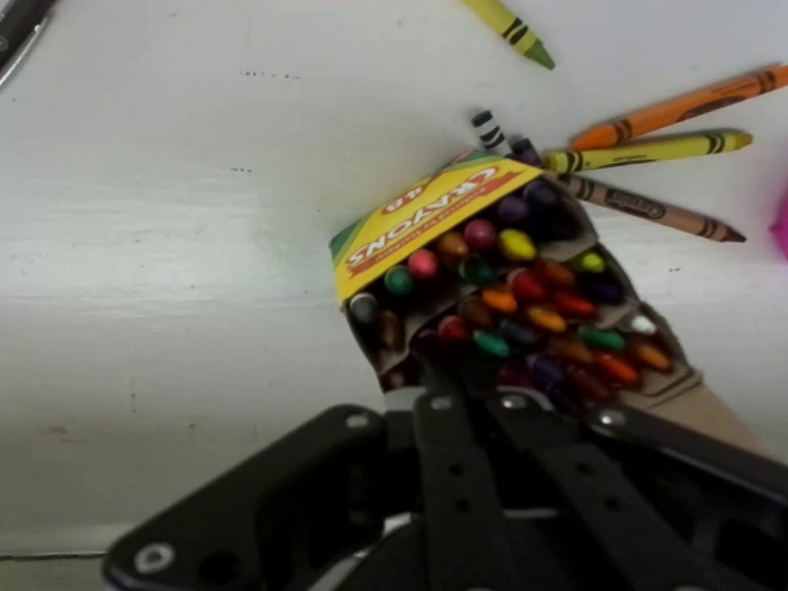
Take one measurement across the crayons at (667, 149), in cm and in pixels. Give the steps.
Actual span ≈ 8.7 cm
Edges: (545, 164), (751, 139)
Span in pixels = √((751 − 545)² + (164 − 139)²) = 208 px
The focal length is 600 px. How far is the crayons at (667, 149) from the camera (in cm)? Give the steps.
Depth = focal length × actual span ÷ span in pixels = 600 × 8.7 ÷ 208 = 25.1 cm
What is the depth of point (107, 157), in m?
0.248
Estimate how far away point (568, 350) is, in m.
0.166
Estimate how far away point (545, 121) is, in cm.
25.2
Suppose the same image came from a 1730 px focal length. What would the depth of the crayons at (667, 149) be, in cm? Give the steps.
Depth = focal length × actual span ÷ span in pixels = 1730 × 8.7 ÷ 208 = 72.4 cm
